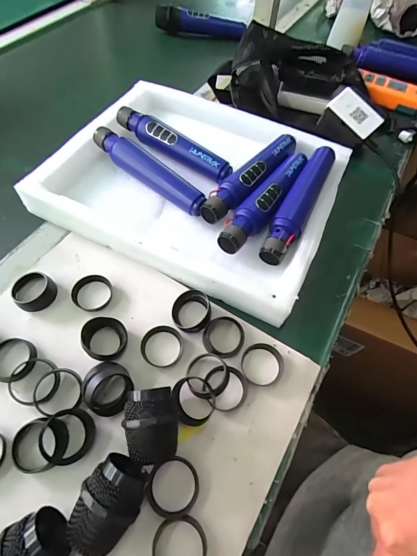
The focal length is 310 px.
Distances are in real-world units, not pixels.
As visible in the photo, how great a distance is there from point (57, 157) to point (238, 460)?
1.369 ft

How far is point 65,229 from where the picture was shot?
1.311ft

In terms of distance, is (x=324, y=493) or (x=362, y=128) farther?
(x=362, y=128)

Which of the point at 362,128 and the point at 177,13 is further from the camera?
the point at 177,13

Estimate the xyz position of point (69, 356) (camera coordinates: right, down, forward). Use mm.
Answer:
(-145, 82, 320)

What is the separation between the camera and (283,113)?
1.753 ft

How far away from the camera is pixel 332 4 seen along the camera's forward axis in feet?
2.480

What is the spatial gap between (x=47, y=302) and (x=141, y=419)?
18.1 centimetres

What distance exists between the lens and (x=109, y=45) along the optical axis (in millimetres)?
793

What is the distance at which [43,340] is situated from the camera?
328mm

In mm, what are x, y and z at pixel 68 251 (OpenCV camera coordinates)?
(-177, -34, 385)

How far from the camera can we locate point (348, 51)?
619 mm

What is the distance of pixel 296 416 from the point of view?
0.302 meters

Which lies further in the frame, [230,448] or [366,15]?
[366,15]

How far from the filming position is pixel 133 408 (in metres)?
0.260

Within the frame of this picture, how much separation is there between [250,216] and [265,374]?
6.93 inches

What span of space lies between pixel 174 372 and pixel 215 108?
0.398 metres

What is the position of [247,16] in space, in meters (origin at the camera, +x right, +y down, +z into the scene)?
(0.107, -0.721, 0.846)

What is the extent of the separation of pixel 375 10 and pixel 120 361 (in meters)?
0.945

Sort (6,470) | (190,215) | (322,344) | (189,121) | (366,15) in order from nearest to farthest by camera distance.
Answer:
(6,470)
(322,344)
(190,215)
(189,121)
(366,15)

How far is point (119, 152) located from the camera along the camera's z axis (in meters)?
0.416

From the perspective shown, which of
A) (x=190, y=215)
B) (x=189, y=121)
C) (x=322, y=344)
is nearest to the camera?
(x=322, y=344)

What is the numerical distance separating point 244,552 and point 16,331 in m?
0.299
